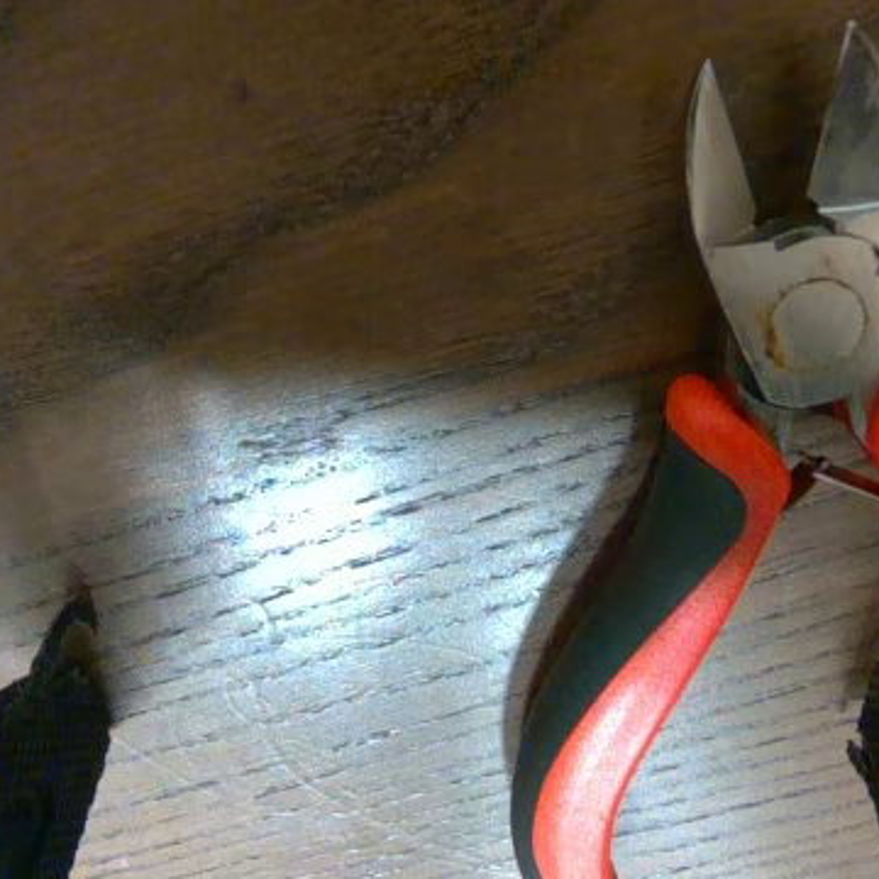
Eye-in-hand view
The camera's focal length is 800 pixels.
Could you tell me the side and height adjustment to line the gripper up with the pliers?
A) right by 3.1 cm / down by 5.0 cm B) left by 3.1 cm / down by 5.0 cm C) left by 3.1 cm / up by 5.0 cm D) right by 3.1 cm / up by 5.0 cm
-> D) right by 3.1 cm / up by 5.0 cm
